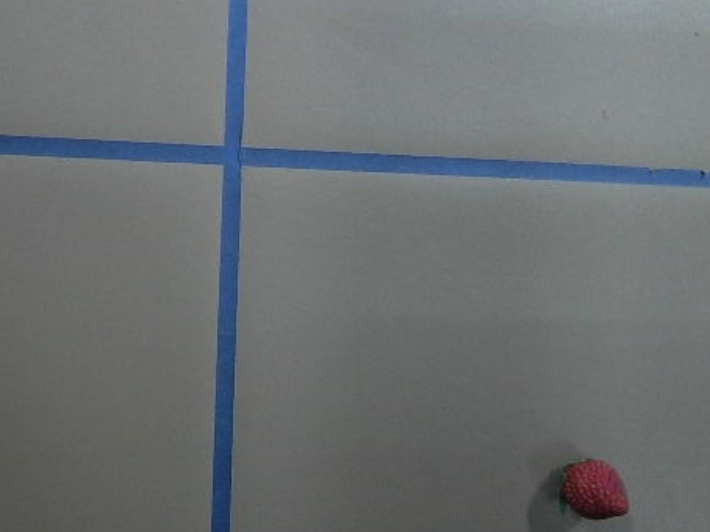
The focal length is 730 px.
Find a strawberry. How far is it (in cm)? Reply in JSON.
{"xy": [593, 492], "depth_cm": 37.4}
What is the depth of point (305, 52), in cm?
38.6
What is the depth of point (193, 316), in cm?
38.2
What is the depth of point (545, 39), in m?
0.398
